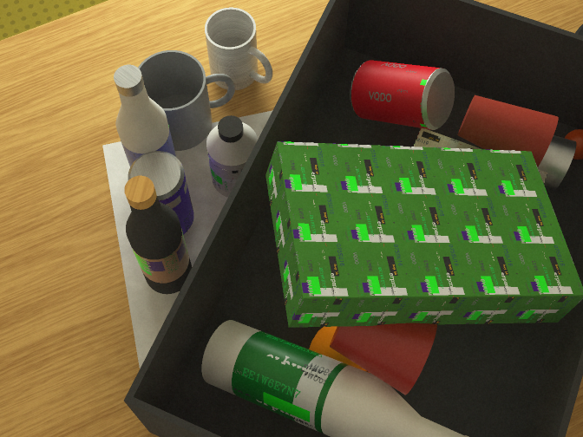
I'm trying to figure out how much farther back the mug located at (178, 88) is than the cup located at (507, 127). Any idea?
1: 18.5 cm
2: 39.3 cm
1
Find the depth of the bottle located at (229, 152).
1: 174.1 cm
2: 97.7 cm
2
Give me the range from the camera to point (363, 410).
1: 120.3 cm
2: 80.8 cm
2
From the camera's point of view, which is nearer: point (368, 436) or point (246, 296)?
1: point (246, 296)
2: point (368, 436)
2
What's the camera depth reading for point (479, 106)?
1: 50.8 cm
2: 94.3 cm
2
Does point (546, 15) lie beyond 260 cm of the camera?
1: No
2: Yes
1
